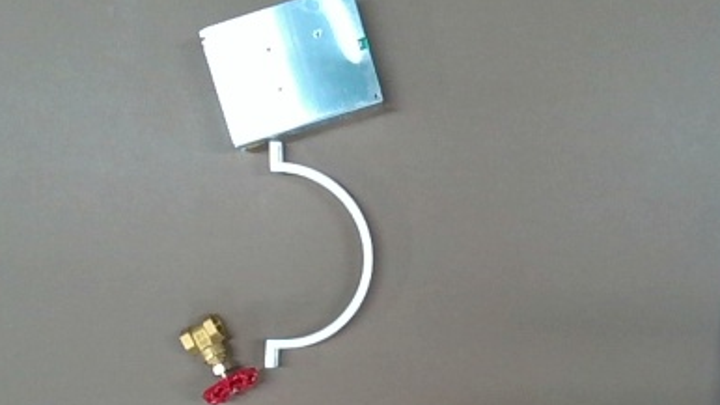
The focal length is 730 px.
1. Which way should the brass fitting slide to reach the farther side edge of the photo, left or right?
right
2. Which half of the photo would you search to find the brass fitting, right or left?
left
